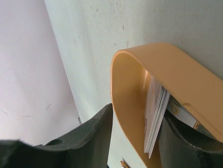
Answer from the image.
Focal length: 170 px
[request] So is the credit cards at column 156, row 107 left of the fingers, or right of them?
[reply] right
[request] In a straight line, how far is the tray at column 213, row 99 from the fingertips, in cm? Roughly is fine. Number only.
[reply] 7
